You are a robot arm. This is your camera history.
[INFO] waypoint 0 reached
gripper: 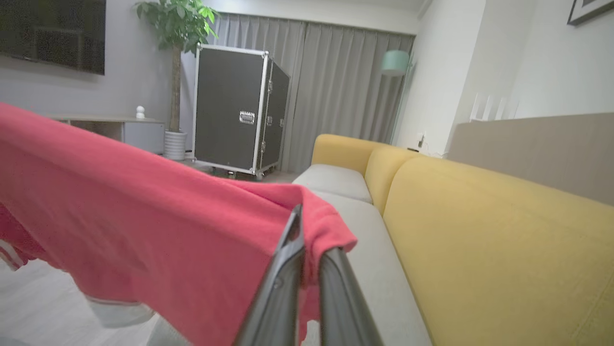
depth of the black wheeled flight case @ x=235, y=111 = 2.32m
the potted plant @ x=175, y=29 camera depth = 2.50m
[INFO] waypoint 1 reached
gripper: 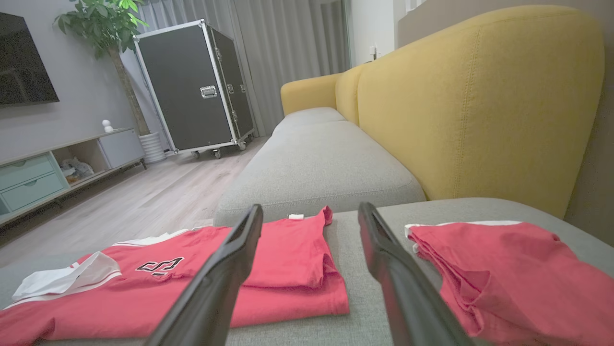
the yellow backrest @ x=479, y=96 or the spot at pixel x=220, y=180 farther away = the spot at pixel x=220, y=180
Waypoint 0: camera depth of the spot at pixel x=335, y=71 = 3.16m
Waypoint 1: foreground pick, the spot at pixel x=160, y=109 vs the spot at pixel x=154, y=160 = the spot at pixel x=160, y=109
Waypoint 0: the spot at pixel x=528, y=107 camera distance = 1.15m
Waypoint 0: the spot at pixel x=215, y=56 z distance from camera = 2.22m
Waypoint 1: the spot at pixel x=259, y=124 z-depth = 3.53m
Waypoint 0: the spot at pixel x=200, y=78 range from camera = 2.28m
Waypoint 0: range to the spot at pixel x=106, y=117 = 2.05m
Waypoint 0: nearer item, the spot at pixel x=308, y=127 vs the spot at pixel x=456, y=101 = the spot at pixel x=456, y=101
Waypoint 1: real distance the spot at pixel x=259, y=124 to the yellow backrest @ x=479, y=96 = 3.37m
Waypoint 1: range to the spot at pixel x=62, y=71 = 2.17m
